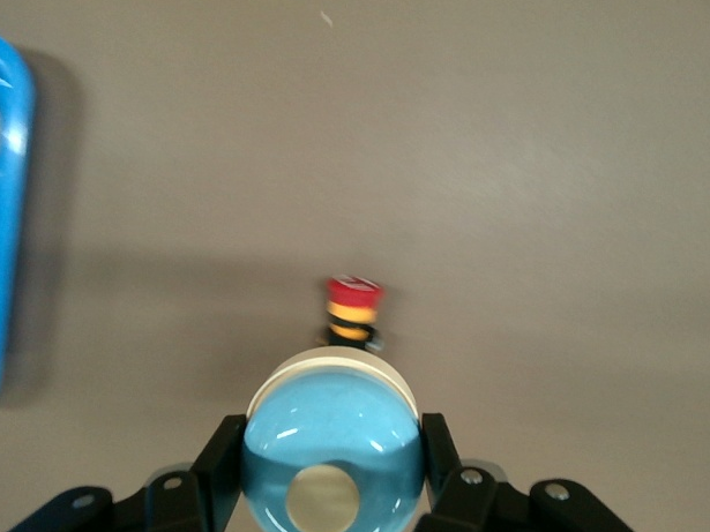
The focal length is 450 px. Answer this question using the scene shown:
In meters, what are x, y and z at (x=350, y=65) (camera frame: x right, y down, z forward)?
(-0.003, -0.142, 0.316)

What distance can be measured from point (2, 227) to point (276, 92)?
204 mm

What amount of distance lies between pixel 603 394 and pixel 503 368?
80mm

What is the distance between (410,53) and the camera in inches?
12.37

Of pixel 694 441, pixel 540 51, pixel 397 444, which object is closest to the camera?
pixel 397 444

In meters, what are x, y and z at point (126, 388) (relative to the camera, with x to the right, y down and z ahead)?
(-0.175, 0.094, 0.341)

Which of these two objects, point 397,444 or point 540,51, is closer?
point 397,444

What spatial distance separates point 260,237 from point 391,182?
103 mm

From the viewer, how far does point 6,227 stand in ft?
0.979

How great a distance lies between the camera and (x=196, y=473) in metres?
0.118

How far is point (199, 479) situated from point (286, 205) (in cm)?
23.3

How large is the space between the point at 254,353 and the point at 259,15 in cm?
24.3

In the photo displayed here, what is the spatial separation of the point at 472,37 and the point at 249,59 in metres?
0.158

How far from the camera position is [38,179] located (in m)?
0.326

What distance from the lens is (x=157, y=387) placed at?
0.341 metres

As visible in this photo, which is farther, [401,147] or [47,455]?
[47,455]

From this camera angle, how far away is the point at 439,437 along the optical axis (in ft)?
0.443

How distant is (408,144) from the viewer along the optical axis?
320mm

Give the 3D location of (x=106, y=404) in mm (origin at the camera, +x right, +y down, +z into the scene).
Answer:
(-191, 107, 343)

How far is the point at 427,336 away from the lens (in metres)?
0.333

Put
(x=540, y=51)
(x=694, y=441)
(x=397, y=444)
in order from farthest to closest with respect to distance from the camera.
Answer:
(x=694, y=441) > (x=540, y=51) > (x=397, y=444)

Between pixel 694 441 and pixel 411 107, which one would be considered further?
pixel 694 441

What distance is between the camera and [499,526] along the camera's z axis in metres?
0.101
